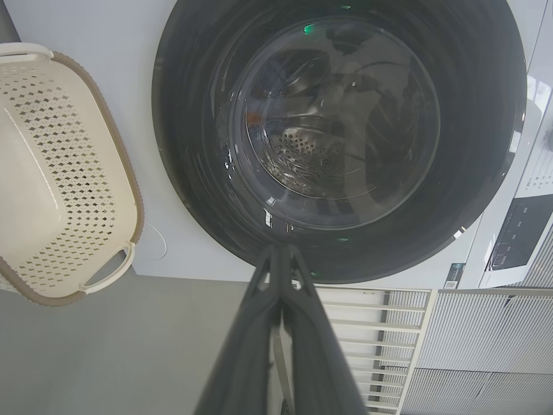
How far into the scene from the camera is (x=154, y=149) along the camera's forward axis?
1.432 feet

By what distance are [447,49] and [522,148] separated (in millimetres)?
170

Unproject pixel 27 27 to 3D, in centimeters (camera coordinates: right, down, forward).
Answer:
(-33.8, -24.4, 36.9)

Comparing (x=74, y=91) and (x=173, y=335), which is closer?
(x=74, y=91)

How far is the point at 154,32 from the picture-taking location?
343 mm

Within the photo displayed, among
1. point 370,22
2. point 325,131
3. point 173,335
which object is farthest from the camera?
point 173,335

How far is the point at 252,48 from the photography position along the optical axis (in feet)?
1.11

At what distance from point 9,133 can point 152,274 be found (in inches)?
13.50

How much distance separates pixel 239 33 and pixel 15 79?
11.23 inches

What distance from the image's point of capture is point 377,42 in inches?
12.53

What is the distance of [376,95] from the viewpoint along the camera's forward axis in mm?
351

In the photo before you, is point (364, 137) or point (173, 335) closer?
point (364, 137)

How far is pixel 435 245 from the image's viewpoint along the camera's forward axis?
39.0 centimetres

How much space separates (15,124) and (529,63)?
2.200ft

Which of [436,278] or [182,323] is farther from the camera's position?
[182,323]

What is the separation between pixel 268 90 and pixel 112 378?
2.072ft

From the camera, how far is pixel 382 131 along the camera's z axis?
370mm

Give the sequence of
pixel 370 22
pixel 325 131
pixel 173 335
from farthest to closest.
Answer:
pixel 173 335 → pixel 325 131 → pixel 370 22

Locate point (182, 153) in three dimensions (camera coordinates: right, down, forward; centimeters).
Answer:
(-12.9, -7.3, 38.8)

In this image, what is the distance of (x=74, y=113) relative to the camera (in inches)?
15.74

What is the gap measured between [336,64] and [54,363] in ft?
2.04

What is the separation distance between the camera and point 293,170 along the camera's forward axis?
1.393 ft

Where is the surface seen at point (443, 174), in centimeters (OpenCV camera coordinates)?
(21.9, -4.3, 35.7)
